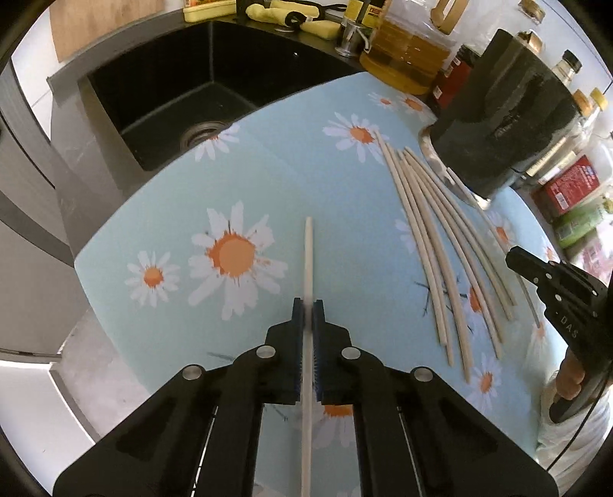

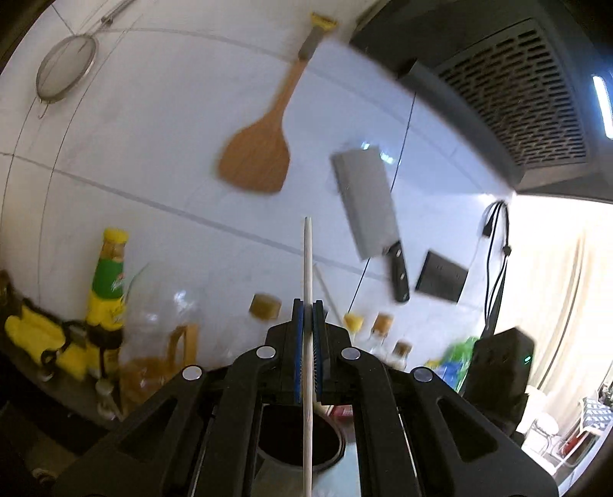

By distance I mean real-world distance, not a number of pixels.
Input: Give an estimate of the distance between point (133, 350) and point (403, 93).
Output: 62.1 cm
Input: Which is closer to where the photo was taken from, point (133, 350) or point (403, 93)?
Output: Point (133, 350)
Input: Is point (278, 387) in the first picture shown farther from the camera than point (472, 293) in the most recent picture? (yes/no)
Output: No
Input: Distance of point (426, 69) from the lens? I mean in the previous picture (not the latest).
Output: 21.7 cm
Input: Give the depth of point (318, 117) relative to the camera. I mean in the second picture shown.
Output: 33.4 cm
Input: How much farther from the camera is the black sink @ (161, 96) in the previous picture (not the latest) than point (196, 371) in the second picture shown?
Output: 31.5 cm
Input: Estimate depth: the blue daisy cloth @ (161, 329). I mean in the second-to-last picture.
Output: 11.0 cm
